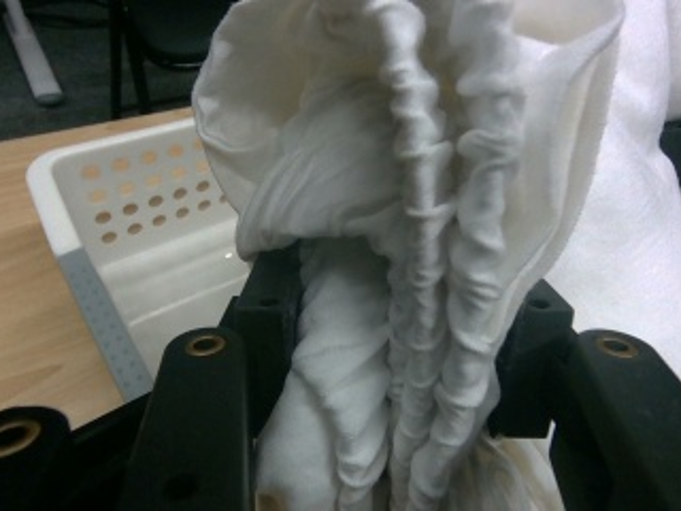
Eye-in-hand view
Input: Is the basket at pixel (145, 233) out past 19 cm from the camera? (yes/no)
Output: yes
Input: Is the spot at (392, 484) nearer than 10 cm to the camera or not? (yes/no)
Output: yes
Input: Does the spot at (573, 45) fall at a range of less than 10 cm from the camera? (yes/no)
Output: yes
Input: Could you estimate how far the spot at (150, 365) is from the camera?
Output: 24.4 cm
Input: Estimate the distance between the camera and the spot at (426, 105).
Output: 6.4 cm
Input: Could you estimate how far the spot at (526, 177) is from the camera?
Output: 6.4 cm
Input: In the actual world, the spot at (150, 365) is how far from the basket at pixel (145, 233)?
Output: 8.1 cm
